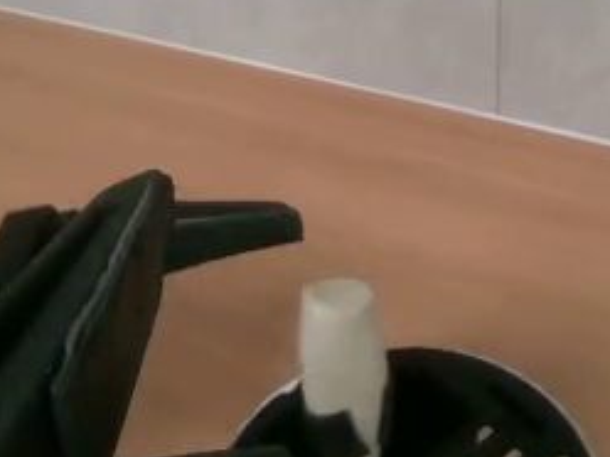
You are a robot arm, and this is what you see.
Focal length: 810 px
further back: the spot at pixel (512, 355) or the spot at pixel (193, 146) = spot at pixel (193, 146)
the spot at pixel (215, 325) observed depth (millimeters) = 623
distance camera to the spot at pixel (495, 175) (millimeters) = 709
